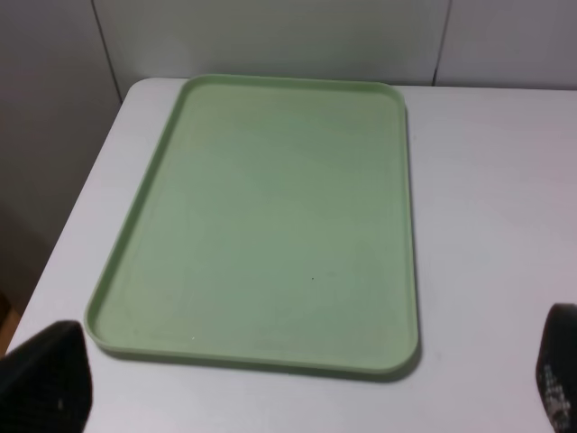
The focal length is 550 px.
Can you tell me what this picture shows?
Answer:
An empty, pale green tray with rounded corners sits on a white table against grey panels, with dark gripper fingers at the left and right edges.
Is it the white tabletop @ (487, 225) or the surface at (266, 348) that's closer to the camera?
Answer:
the surface at (266, 348)
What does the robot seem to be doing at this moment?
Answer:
Hovering over the work surface
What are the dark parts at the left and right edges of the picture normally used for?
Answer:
They look like gripper fingers, which are used to grasp and hold objects.
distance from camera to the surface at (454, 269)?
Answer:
about 48.9 centimeters
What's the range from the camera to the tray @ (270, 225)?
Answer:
about 52.3 centimeters
